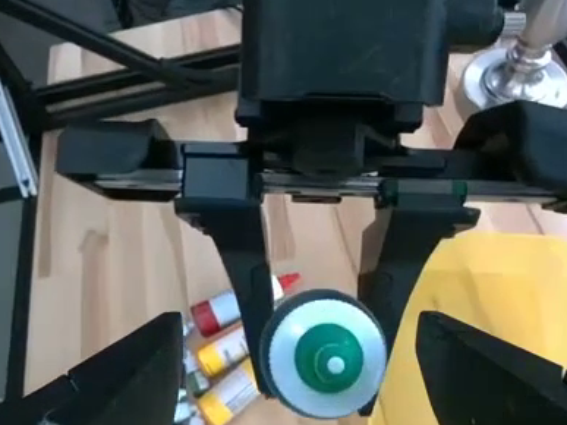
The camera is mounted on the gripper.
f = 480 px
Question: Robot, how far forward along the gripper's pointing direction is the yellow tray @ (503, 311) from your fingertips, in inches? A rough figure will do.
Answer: 13 inches

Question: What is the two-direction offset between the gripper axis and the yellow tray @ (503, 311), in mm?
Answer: 233 millimeters right and 168 millimeters down

